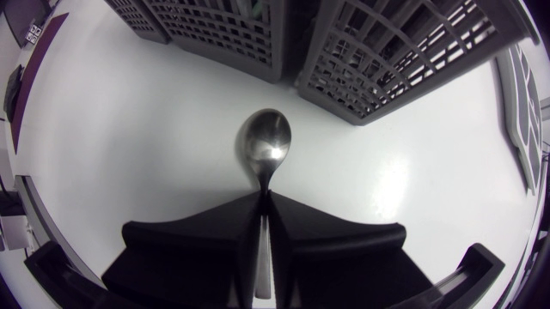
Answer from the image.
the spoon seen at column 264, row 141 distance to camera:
11.1 cm
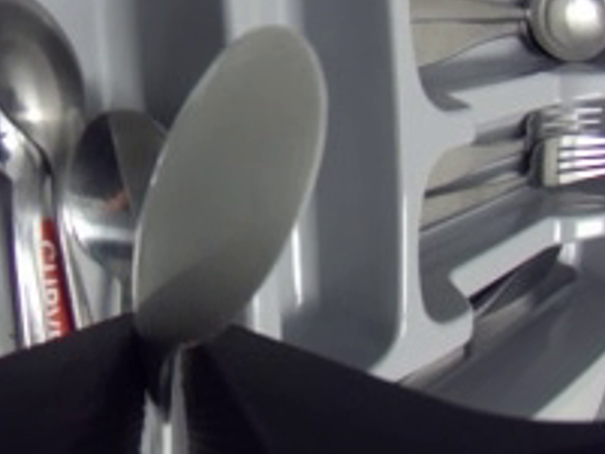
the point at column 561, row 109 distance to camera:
32.8 cm
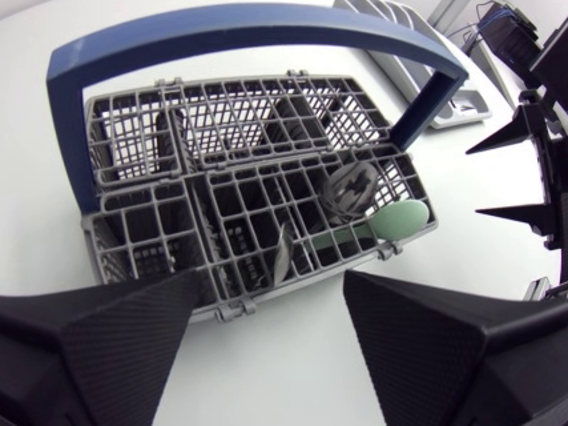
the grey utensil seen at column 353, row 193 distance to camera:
16.8 cm
